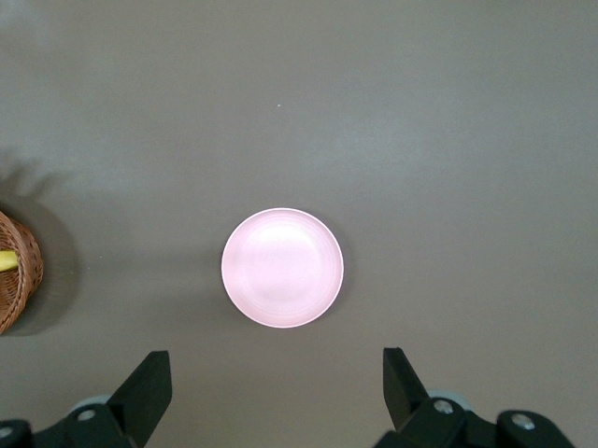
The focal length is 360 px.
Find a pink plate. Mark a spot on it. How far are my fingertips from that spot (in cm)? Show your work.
Where the fingertips would meet: pixel (277, 357), depth ≈ 16.4 cm
Pink plate: pixel (281, 267), depth ≈ 59.8 cm
Forward = object depth - fingertip depth = 59.8 - 16.4 = 43.4 cm
Right of the fingertips ≈ -2.2 cm
Down from the fingertips ≈ 0.9 cm
Total distance = √(forward² + right² + down²) = √(43.4² + (-2.2)² + 0.9²) = 43.5 cm
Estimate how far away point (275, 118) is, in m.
0.581
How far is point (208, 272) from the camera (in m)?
0.607
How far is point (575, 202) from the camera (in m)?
0.578
